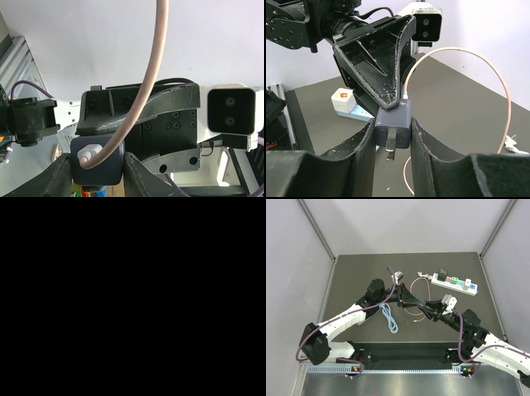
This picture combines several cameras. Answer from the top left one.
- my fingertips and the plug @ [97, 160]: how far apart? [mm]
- Straight-line range from the fingertips to the plug @ [97, 160]: 16 millimetres.
